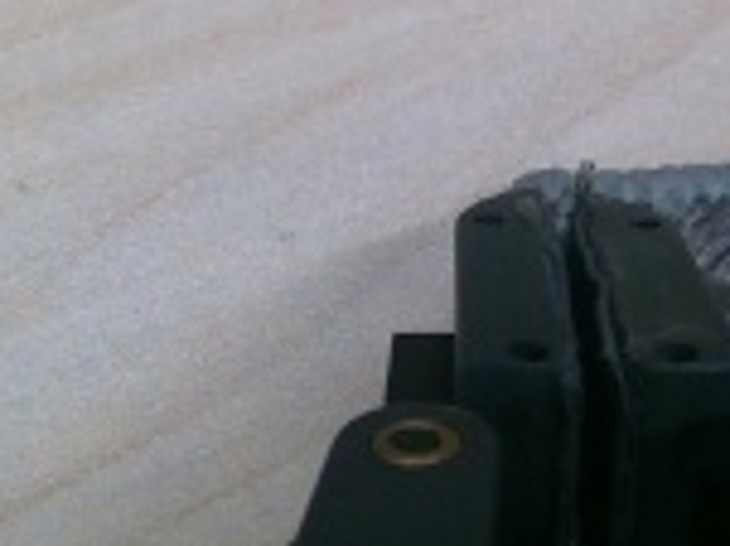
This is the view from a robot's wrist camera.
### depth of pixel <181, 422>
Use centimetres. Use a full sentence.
From the viewpoint of this photo, pixel <181, 422> is 11 centimeters away.

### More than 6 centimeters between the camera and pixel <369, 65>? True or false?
true

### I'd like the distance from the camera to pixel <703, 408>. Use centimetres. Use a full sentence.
Pixel <703, 408> is at a depth of 7 centimeters.

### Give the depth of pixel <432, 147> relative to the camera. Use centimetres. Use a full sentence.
Pixel <432, 147> lies at roughly 12 centimeters from the camera.

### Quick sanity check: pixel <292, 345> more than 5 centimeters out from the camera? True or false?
true

